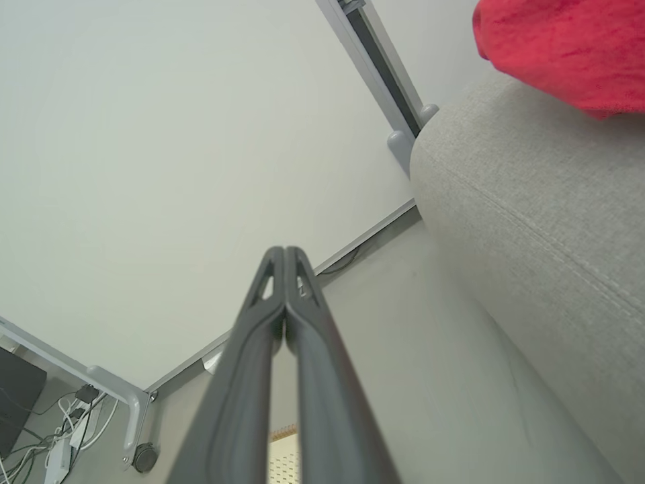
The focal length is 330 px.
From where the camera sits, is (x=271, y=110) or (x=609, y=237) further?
(x=271, y=110)

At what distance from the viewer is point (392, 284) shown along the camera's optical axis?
761 millimetres

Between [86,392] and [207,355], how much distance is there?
707 millimetres

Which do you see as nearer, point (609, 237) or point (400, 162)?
point (609, 237)

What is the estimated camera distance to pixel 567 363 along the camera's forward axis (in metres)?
0.243

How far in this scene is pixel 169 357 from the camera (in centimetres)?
85.4

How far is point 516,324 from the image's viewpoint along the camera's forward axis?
315mm

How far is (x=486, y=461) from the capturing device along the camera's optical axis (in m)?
0.450

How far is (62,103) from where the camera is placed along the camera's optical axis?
520 mm

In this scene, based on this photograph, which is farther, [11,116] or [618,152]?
[11,116]

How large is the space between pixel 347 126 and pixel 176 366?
2.529ft

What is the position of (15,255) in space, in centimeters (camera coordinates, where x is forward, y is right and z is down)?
(62.4, -65.9, 3.0)

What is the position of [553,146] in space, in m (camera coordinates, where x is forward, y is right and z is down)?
(0.260, 0.175, -0.073)

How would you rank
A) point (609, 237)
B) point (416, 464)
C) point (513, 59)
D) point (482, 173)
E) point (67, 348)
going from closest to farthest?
point (609, 237)
point (513, 59)
point (482, 173)
point (416, 464)
point (67, 348)

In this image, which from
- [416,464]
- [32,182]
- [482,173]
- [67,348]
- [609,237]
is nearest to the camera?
[609,237]

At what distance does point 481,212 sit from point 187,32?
539 mm

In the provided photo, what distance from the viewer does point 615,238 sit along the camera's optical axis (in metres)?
0.199

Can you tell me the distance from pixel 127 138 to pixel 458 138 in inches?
22.00

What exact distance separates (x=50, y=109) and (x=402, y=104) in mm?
667

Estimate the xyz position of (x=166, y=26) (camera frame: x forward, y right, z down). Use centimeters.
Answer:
(50.9, -25.8, -36.0)

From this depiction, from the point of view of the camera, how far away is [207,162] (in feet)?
2.074

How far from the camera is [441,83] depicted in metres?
0.678

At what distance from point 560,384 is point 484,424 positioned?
9.48 inches
